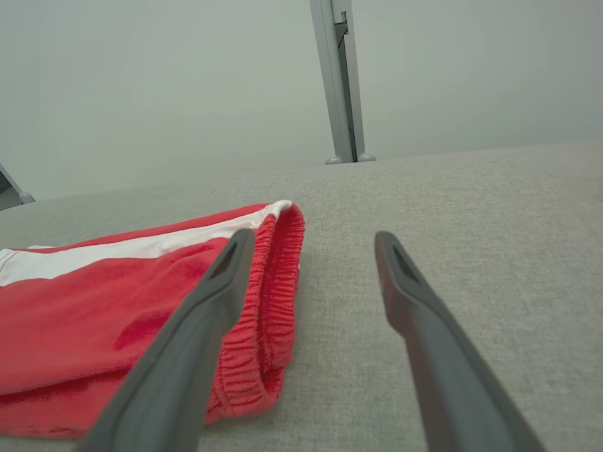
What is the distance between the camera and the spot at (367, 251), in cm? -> 21.7 centimetres
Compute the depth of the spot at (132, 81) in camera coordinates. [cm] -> 65.1 centimetres
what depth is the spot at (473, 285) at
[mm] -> 174 millimetres
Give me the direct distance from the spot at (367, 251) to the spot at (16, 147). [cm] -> 105.3 centimetres
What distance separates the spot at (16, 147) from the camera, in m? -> 0.833 metres
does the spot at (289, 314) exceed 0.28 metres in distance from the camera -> No
